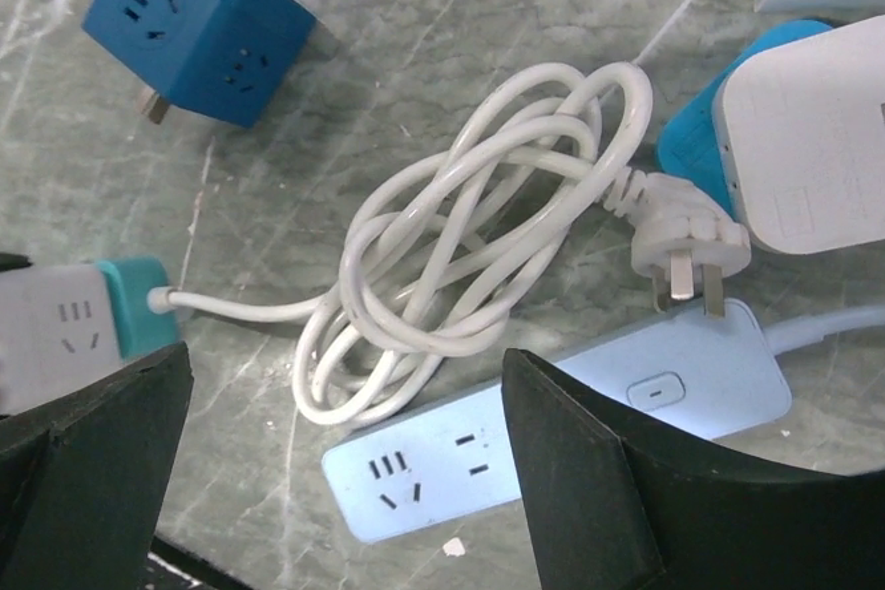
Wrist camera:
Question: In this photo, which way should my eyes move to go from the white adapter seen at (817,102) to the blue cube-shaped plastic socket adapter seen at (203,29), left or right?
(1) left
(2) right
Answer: 1

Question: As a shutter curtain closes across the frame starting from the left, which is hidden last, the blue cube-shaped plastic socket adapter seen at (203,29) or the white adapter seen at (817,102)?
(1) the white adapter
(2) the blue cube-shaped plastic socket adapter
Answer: 1

